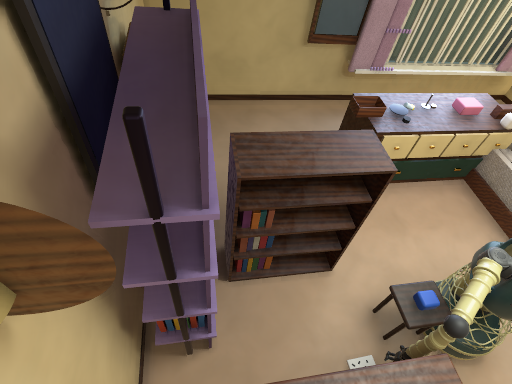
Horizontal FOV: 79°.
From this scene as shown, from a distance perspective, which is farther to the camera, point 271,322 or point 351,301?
point 351,301

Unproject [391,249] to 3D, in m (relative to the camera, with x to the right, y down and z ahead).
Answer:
(1.253, 0.532, 2.867)

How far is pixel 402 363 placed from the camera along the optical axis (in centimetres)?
162.8

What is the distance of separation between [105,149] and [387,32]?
3.49 m

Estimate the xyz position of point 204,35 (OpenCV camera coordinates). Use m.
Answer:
(-0.571, -1.734, 3.435)

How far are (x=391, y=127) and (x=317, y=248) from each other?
137.5cm

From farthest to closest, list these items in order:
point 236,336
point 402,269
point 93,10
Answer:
1. point 402,269
2. point 236,336
3. point 93,10

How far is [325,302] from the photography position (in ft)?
8.13

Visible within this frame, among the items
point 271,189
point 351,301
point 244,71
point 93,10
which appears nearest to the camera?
point 93,10

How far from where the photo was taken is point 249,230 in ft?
6.70

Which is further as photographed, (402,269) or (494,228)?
(494,228)

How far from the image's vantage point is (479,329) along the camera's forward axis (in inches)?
82.59

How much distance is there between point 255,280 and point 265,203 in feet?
3.19

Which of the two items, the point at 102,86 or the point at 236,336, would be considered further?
the point at 236,336

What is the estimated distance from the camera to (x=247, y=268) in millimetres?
2493

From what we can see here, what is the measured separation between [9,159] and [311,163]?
128.8 cm

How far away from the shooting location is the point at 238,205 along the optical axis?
1.73m

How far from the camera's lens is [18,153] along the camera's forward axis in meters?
0.78

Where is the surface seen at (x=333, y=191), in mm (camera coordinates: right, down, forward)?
(484, -3, 1935)

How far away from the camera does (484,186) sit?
326.2 centimetres

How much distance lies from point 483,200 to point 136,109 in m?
3.76

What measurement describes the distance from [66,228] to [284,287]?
2.23 metres

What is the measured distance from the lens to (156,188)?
0.79m
